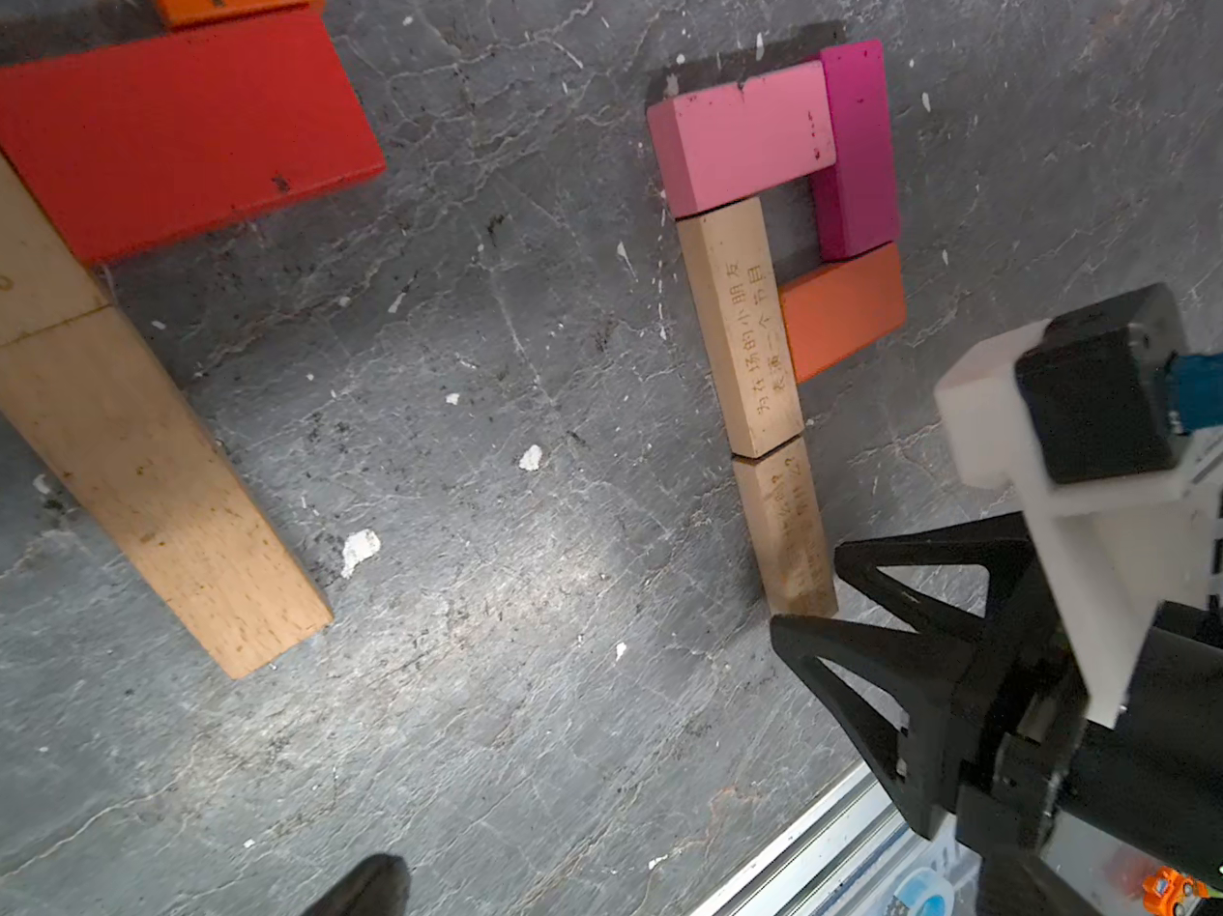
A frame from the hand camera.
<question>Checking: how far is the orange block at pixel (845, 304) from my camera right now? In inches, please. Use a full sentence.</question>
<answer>The range from the camera to the orange block at pixel (845, 304) is 9.2 in.</answer>
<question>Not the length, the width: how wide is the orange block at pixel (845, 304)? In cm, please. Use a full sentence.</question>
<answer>The orange block at pixel (845, 304) has a width of 3.1 cm.</answer>
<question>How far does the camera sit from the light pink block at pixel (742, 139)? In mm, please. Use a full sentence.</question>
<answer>The distance between the lens and the light pink block at pixel (742, 139) is 195 mm.</answer>
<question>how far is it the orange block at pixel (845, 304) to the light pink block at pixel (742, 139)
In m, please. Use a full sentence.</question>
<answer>The distance separating the orange block at pixel (845, 304) and the light pink block at pixel (742, 139) is roughly 0.065 m.</answer>
